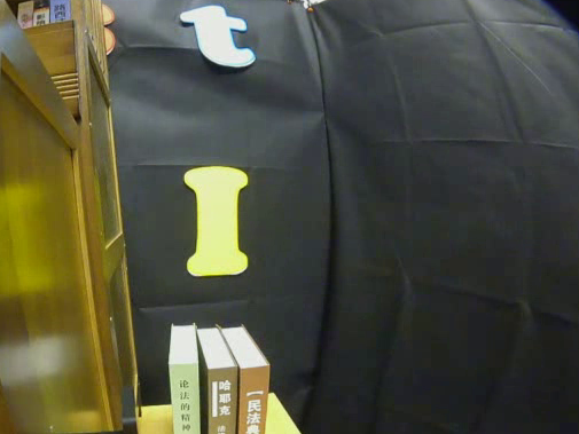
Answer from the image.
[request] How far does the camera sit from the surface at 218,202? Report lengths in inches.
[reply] Somewhere near 36.9 inches.
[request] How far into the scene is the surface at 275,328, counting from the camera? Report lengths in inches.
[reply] Estimated at 41.3 inches.
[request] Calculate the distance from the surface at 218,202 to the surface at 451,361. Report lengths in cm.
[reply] It comes to 73.8 centimetres.
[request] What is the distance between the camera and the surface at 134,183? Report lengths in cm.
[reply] The surface at 134,183 sits about 82.5 centimetres away.
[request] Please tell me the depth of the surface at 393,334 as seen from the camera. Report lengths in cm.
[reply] Roughly 93.3 centimetres.
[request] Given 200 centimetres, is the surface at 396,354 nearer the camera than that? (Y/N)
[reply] Y
